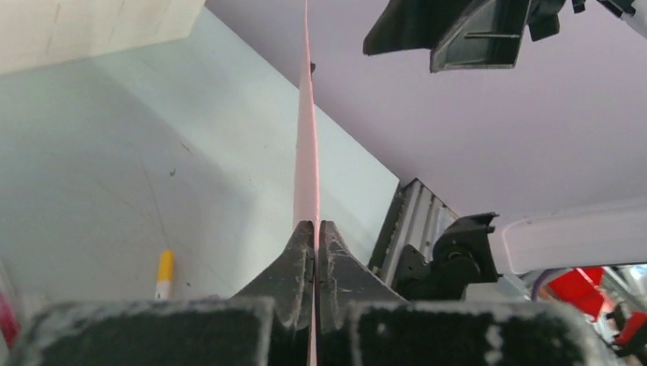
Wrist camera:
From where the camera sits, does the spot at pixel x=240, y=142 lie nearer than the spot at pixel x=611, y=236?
No.
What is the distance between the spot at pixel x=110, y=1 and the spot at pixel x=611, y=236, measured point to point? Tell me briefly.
Straight line: 21.9 inches.
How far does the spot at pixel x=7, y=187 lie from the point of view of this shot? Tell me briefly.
The camera is 12.6 inches from the spot at pixel x=7, y=187.
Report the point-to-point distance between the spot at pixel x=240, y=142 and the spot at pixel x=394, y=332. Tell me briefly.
20.5 inches
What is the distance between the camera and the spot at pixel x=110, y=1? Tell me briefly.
I'd say 16.7 inches.
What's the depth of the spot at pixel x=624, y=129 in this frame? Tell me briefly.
About 25.4 inches from the camera.
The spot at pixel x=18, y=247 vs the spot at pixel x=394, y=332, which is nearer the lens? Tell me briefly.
Should be the spot at pixel x=394, y=332.
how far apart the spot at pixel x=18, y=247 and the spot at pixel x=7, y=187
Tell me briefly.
I get 2.2 inches.
